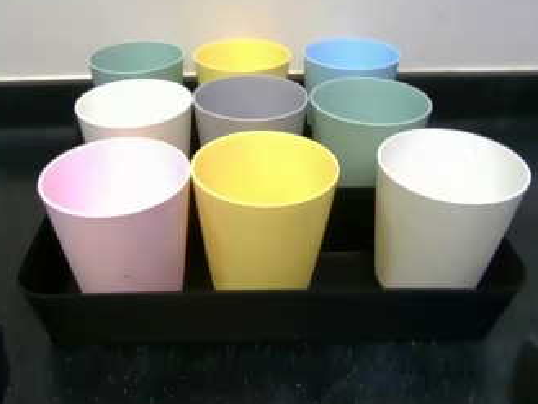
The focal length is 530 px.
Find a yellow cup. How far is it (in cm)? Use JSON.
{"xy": [267, 206], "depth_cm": 24.4}
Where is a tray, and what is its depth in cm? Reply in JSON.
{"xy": [275, 308], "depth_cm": 27.5}
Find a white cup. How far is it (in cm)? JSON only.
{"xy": [450, 206], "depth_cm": 24.4}
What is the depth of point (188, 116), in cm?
33.9
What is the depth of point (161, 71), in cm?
38.1
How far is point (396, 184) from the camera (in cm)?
25.9
